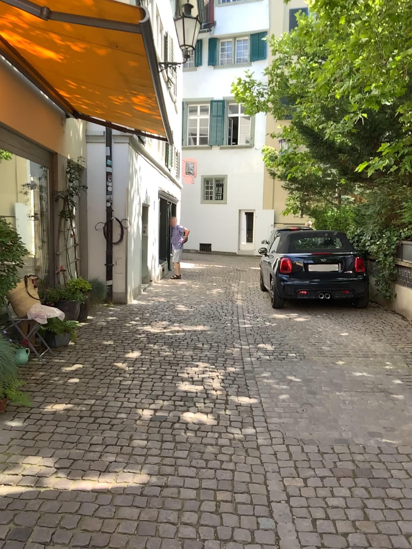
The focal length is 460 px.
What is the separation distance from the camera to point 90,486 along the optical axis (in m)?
2.48

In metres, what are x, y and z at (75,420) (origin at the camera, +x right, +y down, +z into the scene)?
(-0.95, 1.06, 3.30)

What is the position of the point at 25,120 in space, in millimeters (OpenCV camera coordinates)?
(-1936, -1634, 4898)

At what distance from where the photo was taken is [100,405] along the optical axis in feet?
11.7

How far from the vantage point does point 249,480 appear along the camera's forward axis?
2.63m

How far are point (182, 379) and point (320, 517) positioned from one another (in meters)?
2.11

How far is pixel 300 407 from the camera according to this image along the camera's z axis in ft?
12.1

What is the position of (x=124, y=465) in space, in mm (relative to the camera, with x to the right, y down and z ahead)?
(-489, 1142, 2717)

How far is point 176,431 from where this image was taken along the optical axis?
3.21 m

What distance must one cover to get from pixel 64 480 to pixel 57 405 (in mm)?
1078

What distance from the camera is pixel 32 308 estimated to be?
438 centimetres

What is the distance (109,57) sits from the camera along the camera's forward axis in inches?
146

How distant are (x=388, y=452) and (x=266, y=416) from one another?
3.01ft

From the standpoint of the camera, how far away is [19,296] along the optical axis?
420 centimetres

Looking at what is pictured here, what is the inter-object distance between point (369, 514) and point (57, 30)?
369 cm

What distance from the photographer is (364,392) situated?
13.1 ft

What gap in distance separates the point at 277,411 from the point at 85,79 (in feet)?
11.8
